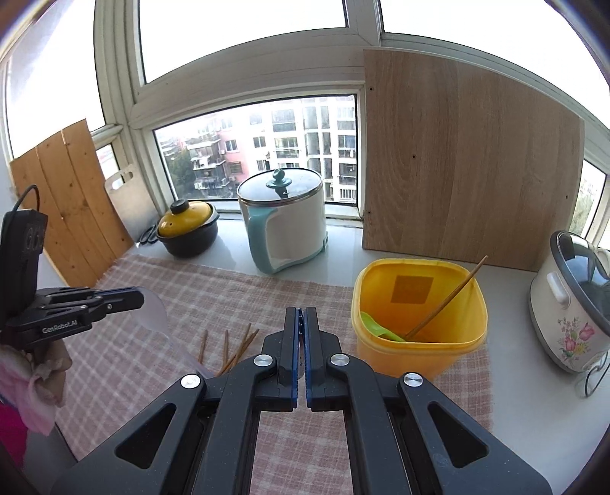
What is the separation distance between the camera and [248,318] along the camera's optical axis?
0.38m

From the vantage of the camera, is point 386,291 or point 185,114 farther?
point 185,114

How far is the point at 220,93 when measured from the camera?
423 millimetres

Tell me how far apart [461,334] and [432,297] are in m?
0.07

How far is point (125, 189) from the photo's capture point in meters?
0.56

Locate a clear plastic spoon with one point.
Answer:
(158, 316)

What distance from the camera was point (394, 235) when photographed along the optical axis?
18.05 inches

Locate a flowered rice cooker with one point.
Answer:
(572, 300)

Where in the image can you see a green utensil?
[376, 329]

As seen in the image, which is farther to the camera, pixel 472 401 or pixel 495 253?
pixel 495 253

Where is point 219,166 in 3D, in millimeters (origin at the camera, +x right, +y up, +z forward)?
(-243, 260, 636)

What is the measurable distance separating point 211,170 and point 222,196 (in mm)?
95

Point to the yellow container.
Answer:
(419,324)

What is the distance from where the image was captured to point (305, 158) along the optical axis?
22.08 inches

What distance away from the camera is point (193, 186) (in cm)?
70.8

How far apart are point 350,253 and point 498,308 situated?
0.34 m

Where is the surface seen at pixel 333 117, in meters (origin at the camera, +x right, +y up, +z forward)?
(0.076, 0.312, 0.470)

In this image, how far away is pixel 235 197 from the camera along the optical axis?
696mm

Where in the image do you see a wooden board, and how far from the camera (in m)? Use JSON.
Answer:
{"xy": [469, 171], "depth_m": 0.337}

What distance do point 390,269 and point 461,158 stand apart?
27.9 cm

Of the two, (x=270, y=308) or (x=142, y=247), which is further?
(x=142, y=247)

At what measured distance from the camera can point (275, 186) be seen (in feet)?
1.40
